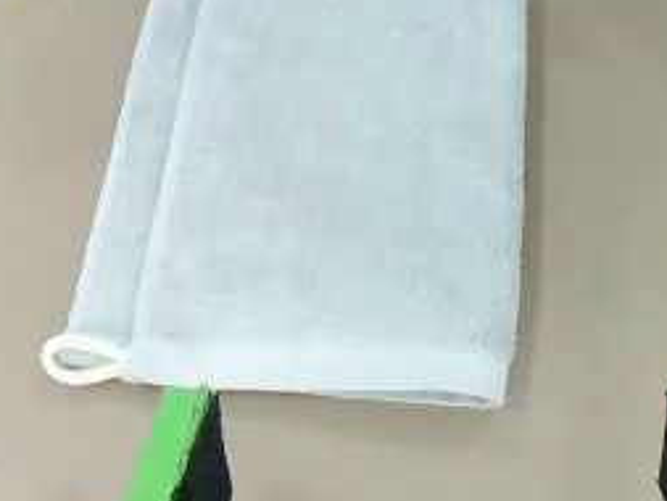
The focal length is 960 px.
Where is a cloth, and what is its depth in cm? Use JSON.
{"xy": [309, 222], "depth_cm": 40.6}
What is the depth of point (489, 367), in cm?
36.7
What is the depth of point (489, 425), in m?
0.36
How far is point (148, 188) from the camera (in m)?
0.41
